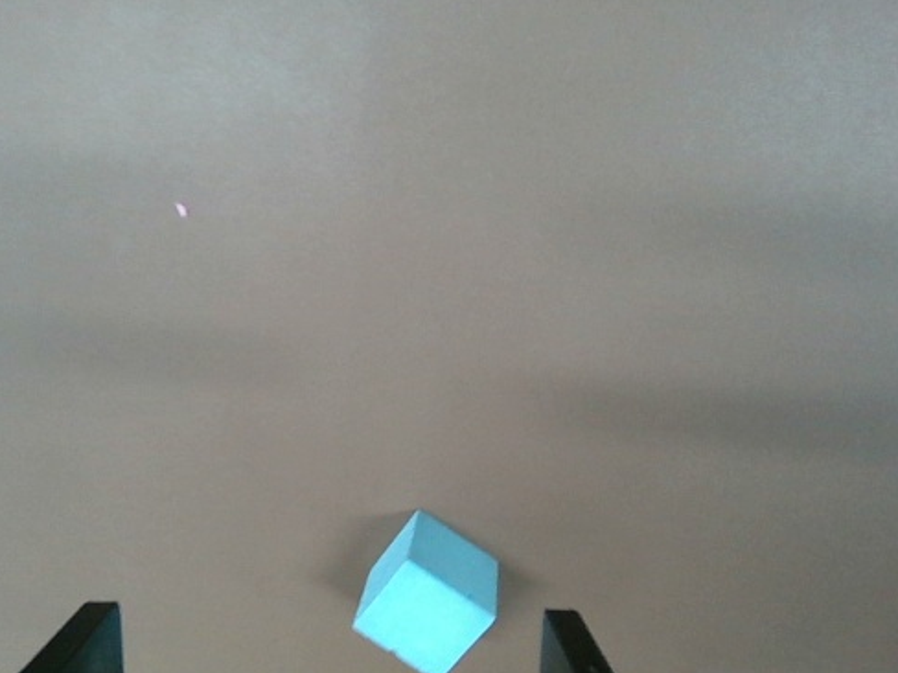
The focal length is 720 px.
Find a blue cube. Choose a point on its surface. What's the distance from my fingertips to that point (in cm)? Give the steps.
Where the fingertips would meet: pixel (332, 645), depth ≈ 16.4 cm
Blue cube: pixel (425, 596), depth ≈ 40.7 cm
Forward = object depth - fingertip depth = 40.7 - 16.4 = 24.3 cm
Right of the fingertips ≈ 3.8 cm
Down from the fingertips ≈ 6.4 cm
Distance = sqrt(forward^2 + right^2 + down^2) = sqrt(24.3^2 + 3.8^2 + 6.4^2) = 25.4 cm
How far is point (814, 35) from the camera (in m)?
0.338
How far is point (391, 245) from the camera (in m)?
0.403
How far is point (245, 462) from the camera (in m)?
0.464
